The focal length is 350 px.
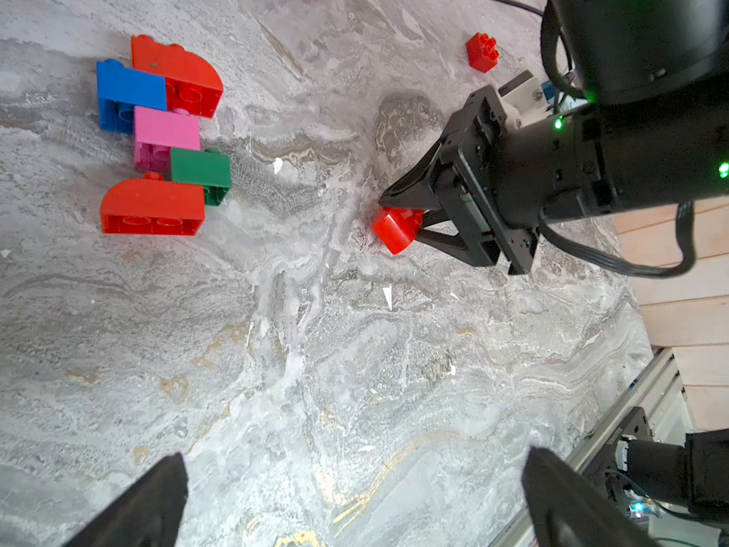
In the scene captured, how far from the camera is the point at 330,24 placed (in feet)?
1.02

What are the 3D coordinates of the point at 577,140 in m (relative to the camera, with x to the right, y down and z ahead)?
(0.107, -0.063, 0.179)

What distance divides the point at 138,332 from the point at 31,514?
0.272 feet

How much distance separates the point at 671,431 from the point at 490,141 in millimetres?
634

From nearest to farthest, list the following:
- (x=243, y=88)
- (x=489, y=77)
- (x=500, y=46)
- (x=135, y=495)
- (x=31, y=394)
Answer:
(x=135, y=495), (x=31, y=394), (x=243, y=88), (x=489, y=77), (x=500, y=46)

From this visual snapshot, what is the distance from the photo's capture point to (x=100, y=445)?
6.73 inches

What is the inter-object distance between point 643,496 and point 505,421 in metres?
0.26

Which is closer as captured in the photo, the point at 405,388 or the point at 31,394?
the point at 31,394

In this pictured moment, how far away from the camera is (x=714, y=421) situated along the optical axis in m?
0.64

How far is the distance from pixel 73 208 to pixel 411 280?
23.8 centimetres

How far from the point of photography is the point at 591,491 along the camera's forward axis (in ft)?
0.25

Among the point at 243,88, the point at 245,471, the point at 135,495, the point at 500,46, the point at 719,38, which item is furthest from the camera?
the point at 500,46

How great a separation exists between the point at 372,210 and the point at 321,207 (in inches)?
1.96

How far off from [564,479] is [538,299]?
15.02 inches

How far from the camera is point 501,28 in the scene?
505mm

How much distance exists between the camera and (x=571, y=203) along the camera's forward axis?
182mm

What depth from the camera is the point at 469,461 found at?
0.31 metres

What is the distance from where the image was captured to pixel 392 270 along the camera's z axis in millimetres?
301

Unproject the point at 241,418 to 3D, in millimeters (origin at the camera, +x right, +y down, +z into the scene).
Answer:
(-75, 81, 211)

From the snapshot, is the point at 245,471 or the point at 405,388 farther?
the point at 405,388

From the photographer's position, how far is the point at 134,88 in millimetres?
181

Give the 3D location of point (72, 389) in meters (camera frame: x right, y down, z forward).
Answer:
(-0.143, 0.053, 0.169)

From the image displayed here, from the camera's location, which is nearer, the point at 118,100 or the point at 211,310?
the point at 118,100
